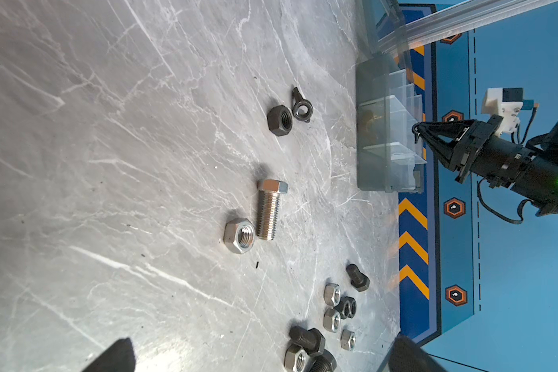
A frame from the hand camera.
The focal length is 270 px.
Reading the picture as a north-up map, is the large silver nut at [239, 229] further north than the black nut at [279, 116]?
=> no
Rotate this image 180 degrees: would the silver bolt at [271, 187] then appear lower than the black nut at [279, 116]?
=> no
